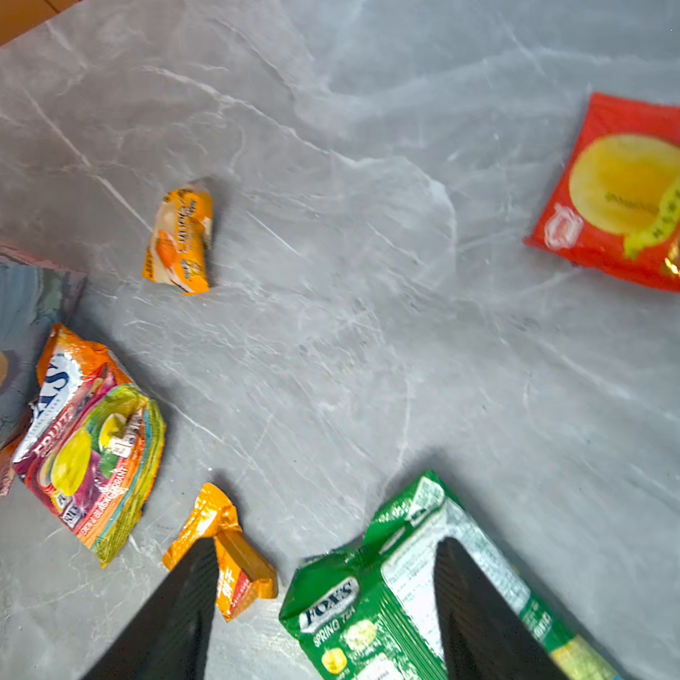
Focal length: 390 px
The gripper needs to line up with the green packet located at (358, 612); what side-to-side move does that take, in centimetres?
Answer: right by 1.8 centimetres
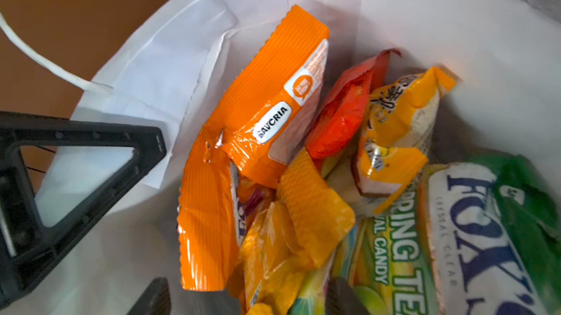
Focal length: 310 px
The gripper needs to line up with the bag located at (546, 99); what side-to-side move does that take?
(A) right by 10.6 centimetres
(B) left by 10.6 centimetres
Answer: (A) right by 10.6 centimetres
